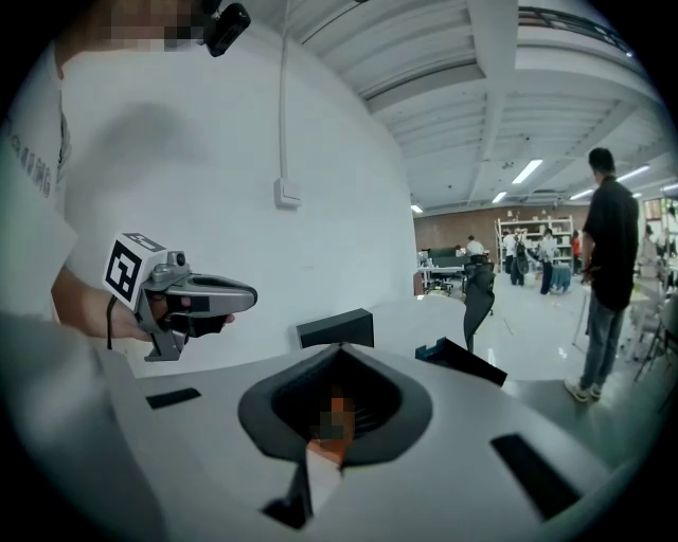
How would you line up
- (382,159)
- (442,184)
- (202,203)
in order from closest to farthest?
(202,203) → (382,159) → (442,184)

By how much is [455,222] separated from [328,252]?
5.467 m

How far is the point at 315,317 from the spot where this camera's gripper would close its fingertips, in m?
0.543

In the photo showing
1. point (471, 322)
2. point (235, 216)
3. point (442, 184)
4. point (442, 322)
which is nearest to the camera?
point (235, 216)

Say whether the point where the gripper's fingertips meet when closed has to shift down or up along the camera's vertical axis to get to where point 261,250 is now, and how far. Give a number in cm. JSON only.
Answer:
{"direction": "up", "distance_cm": 10.8}

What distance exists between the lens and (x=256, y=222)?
44.5 cm

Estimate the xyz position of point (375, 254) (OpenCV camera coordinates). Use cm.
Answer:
(24.1, -9.2, 105.2)

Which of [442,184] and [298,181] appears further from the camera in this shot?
[442,184]

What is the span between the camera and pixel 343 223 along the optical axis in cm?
78.6

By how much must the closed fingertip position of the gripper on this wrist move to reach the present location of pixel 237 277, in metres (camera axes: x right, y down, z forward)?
(-0.275, -0.026, 0.293)

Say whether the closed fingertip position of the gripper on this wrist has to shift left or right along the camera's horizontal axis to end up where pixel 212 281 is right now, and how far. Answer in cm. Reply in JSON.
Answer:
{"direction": "left", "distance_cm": 17.9}

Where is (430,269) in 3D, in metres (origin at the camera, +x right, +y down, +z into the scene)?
(2.129, 0.027, 3.447)

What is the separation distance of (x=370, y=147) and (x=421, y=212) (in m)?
4.698

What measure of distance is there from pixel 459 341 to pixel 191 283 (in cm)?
75.0

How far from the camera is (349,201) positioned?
82.8 centimetres

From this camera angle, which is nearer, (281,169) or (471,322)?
(281,169)

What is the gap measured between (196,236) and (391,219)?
1.354m

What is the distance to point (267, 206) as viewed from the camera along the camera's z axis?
47.1 cm

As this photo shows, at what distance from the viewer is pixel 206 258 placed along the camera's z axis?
33.4 centimetres

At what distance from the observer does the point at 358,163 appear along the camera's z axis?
3.060ft

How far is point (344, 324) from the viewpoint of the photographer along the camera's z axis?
47.0cm

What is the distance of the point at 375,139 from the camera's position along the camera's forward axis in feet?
3.947

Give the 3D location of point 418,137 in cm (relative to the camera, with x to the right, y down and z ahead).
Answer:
(107.7, -178.3, 167.4)

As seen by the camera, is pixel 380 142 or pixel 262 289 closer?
pixel 262 289

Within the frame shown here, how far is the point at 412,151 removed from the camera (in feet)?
6.683

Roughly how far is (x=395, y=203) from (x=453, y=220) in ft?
14.521

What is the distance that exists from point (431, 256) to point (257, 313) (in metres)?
4.027
